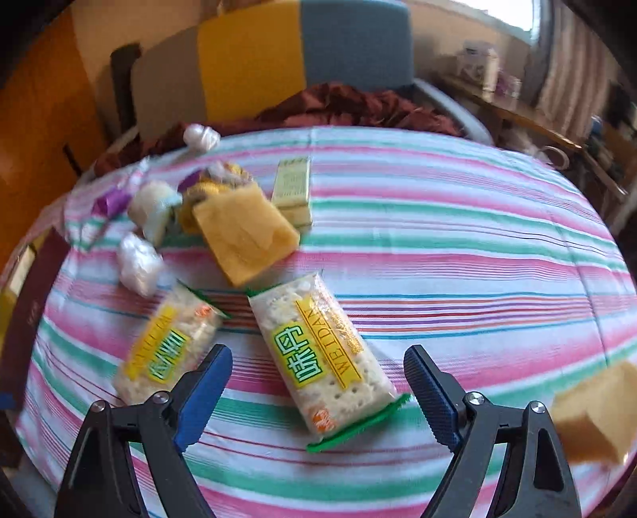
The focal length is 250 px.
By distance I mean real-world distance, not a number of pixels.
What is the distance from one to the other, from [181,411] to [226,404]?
0.229 ft

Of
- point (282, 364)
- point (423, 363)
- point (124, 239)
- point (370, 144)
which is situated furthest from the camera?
point (370, 144)

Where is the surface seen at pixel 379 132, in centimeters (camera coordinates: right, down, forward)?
(9.1, -21.4, 30.5)

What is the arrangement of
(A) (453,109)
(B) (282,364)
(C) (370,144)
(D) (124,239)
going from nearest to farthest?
1. (B) (282,364)
2. (D) (124,239)
3. (C) (370,144)
4. (A) (453,109)

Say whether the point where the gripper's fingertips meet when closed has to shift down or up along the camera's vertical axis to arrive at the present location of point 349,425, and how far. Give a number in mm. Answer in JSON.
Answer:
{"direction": "down", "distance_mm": 36}

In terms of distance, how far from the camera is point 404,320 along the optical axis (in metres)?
0.15

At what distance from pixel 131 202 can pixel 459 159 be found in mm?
406

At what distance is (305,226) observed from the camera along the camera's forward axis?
20.5cm

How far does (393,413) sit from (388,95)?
0.62 metres

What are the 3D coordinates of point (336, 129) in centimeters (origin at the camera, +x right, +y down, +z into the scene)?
(2.9, -22.1, 31.5)

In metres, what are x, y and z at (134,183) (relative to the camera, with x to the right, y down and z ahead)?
(-0.289, -0.152, 0.286)

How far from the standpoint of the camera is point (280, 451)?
0.358ft

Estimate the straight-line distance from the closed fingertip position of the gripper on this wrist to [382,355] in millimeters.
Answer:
41

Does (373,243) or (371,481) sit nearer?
(371,481)

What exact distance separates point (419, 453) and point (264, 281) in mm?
154

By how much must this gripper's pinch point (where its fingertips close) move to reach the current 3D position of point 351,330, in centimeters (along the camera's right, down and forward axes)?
(1.8, -0.8, 0.3)

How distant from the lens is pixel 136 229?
0.22 metres

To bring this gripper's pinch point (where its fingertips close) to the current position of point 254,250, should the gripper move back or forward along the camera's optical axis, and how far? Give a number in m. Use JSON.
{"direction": "forward", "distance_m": 0.024}

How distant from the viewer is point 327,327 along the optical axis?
13.2 centimetres

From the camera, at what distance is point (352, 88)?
0.41 meters

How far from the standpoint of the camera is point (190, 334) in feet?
0.43

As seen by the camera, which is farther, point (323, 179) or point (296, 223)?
point (323, 179)

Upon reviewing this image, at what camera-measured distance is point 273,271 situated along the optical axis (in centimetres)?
18.1

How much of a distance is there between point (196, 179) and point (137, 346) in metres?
0.17

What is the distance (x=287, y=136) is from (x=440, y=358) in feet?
1.09

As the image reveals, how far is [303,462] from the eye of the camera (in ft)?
0.34

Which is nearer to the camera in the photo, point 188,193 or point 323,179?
point 188,193
